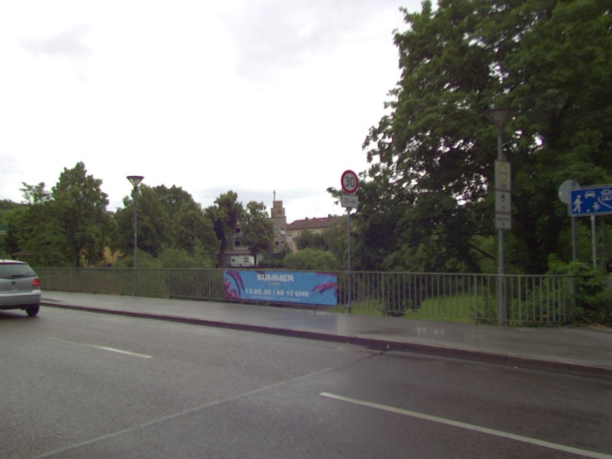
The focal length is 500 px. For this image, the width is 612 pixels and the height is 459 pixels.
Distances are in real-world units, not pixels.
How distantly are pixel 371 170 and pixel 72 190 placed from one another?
4526 centimetres

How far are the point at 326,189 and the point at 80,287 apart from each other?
1096cm

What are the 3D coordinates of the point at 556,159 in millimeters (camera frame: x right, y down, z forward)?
(9119, -2493, 19392)

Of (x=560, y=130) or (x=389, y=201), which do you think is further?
(x=560, y=130)

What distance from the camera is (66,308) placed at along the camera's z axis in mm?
14460

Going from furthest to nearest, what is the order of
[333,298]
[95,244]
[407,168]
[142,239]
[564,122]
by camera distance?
[142,239] > [95,244] > [564,122] > [407,168] > [333,298]

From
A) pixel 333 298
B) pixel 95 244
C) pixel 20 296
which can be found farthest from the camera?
pixel 95 244

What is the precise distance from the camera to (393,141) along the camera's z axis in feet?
65.8

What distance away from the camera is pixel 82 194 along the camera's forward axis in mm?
59677

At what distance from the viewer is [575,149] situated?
1815 centimetres

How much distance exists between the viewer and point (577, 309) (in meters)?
10.4

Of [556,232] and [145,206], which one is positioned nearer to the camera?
[556,232]

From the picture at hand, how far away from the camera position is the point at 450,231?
67.0ft

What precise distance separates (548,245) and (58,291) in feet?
61.3

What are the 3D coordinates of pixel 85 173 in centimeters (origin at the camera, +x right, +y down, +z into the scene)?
(-2721, -679, 5940)

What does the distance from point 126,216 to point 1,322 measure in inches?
2328

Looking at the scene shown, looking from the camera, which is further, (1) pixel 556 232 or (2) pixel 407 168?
(1) pixel 556 232

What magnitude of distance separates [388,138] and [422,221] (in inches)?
209

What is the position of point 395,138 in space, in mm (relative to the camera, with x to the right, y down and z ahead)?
(3723, -3706, 21531)

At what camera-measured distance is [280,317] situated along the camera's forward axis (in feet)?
44.6

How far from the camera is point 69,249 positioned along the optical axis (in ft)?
181

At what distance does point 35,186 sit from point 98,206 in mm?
8882

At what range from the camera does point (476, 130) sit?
1652cm
